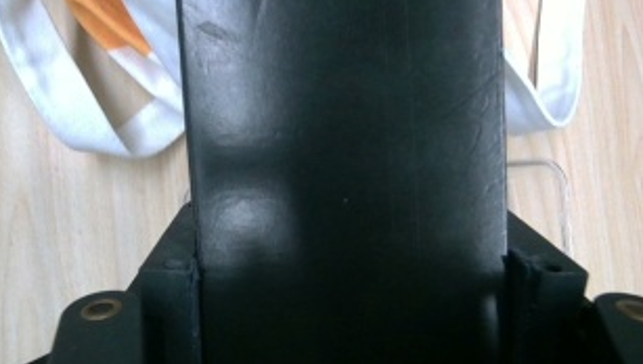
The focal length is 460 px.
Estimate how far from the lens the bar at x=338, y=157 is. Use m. ~0.073 metres
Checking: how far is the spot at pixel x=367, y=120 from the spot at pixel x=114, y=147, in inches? ~6.4 inches
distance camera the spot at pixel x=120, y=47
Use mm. ~207 millimetres
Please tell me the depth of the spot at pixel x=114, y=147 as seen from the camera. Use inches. ~7.9 inches
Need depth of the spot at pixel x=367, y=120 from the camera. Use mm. ~73 millimetres
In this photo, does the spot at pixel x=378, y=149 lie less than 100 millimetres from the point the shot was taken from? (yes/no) Yes
